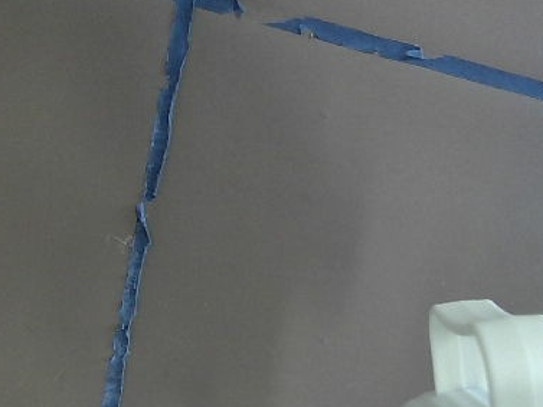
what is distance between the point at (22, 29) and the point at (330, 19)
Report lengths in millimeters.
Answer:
Around 148 millimeters.
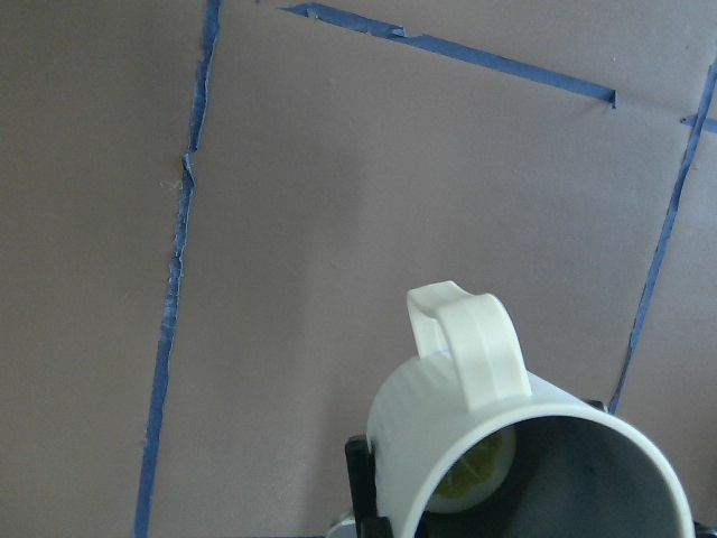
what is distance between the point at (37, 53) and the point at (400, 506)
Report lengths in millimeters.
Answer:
Around 316 millimeters.
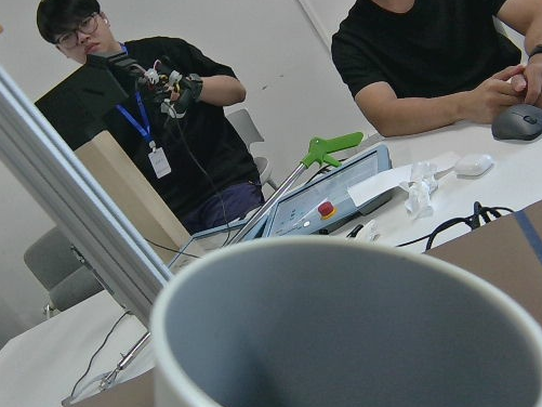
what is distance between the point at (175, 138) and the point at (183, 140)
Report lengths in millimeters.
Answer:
Around 37 millimeters.
